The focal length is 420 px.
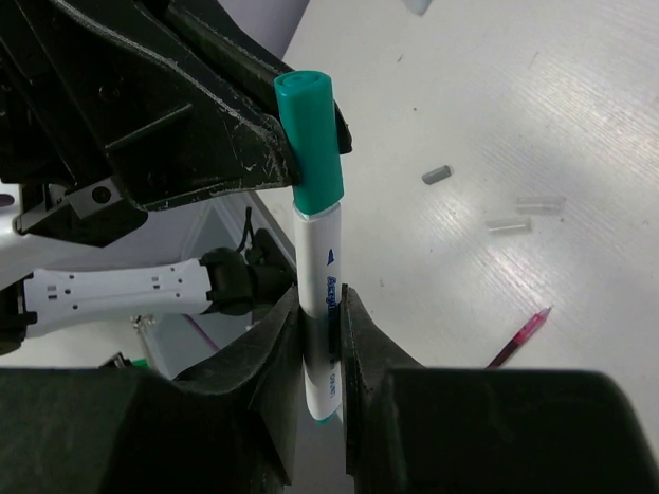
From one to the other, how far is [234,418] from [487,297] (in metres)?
0.418

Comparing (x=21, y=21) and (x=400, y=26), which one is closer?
(x=21, y=21)

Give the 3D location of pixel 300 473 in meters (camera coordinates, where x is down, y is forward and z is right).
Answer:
(0.347, 0.635, -0.044)

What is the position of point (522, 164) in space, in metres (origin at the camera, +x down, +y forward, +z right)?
(-0.082, 0.407, 0.191)

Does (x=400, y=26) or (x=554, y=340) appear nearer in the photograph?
(x=554, y=340)

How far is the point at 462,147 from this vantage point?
0.453 metres

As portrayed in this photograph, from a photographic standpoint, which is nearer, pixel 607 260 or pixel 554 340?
pixel 607 260

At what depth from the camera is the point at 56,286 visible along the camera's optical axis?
436mm

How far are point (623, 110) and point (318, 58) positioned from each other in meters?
0.415

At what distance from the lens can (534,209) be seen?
1.307 feet

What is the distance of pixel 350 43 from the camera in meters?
0.573

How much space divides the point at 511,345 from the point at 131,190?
0.385m

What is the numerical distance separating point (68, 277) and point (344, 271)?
0.328 m

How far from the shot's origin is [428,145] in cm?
48.3

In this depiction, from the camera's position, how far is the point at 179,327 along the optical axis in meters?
0.933

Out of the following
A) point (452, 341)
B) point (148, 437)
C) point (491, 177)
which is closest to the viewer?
point (148, 437)

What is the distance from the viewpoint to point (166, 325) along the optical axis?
3.208 feet

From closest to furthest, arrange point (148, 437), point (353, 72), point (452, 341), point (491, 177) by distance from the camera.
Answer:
1. point (148, 437)
2. point (491, 177)
3. point (452, 341)
4. point (353, 72)

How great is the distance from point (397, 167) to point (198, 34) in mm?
428

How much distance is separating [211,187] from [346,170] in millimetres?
469

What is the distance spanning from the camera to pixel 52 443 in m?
0.032

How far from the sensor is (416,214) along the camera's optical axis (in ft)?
1.622

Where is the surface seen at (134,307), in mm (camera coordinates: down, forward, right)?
(70, 481, -224)
